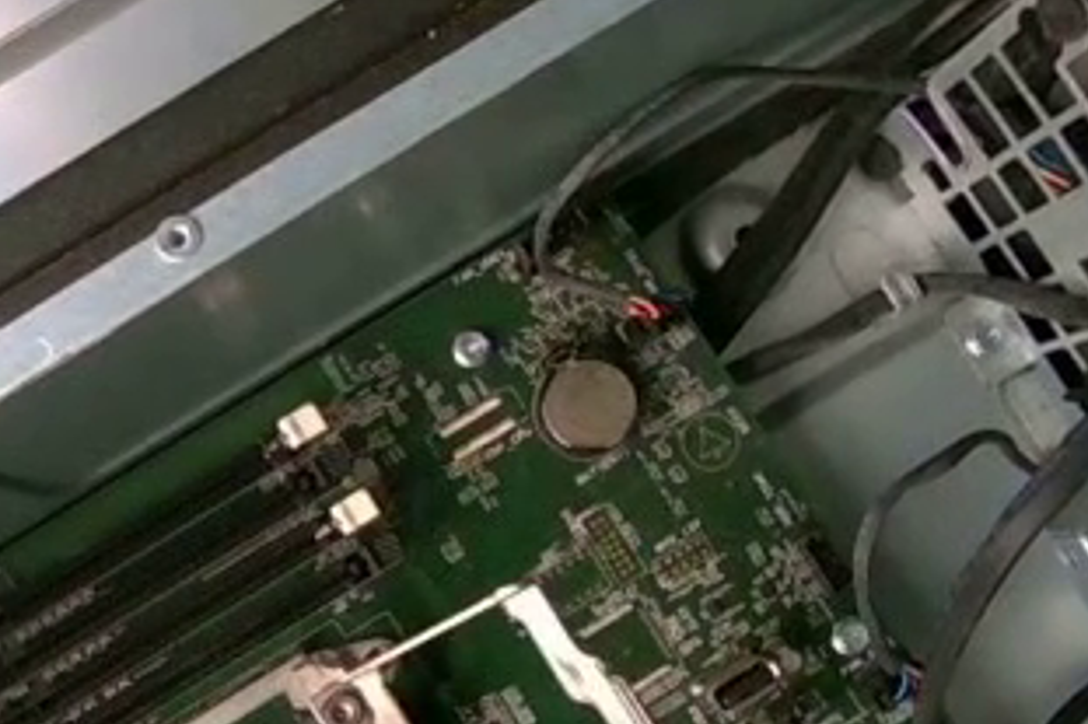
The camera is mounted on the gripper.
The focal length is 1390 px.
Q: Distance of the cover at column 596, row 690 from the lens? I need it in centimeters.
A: Approximately 29.3 centimeters
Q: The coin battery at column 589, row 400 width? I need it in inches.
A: Approximately 0.8 inches
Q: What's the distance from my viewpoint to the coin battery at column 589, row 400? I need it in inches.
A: Approximately 11.6 inches
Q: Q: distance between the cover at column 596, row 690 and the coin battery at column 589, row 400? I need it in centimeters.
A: Approximately 6.2 centimeters
